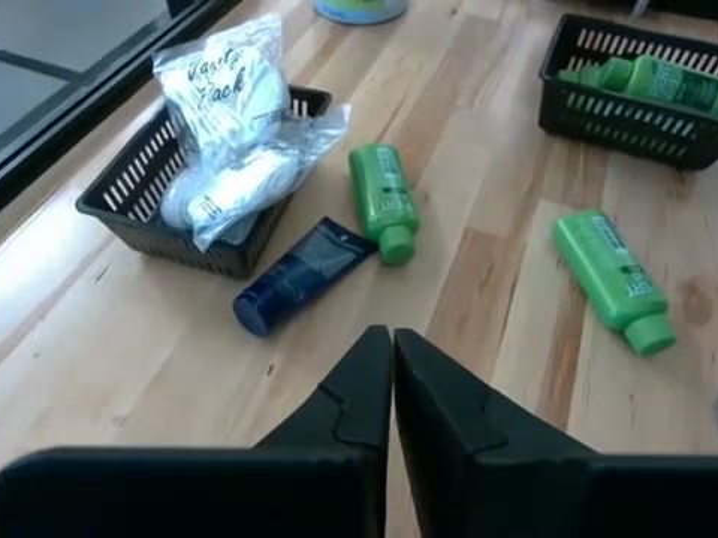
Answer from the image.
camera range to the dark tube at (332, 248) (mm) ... 324
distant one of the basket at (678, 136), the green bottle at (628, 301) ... basket
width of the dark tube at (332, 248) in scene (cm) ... 3.5
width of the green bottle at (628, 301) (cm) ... 3.7
